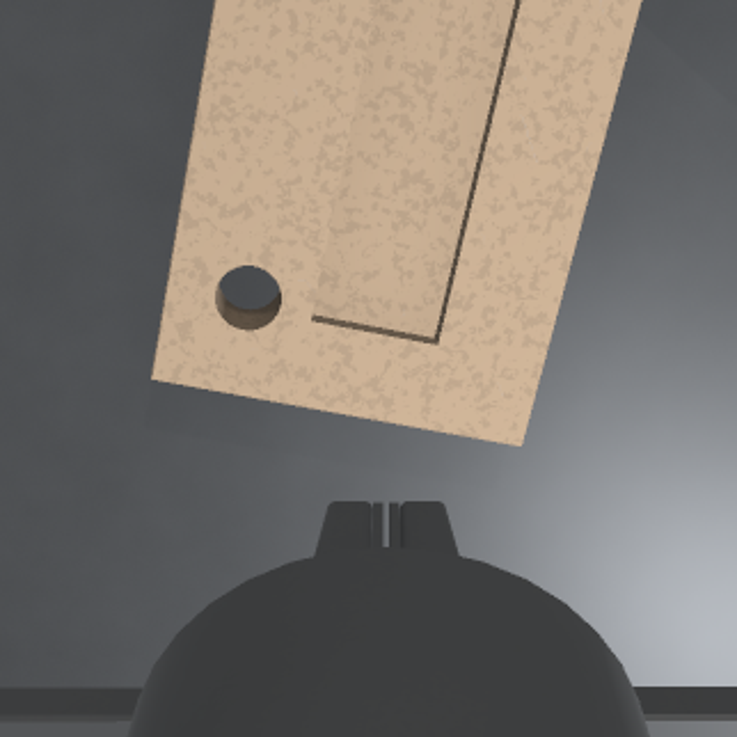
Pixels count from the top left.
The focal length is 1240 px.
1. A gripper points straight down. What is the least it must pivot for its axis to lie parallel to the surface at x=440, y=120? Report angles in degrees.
90
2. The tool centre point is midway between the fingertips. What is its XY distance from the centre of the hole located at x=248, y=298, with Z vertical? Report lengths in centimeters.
4
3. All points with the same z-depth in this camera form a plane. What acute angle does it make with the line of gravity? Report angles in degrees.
73
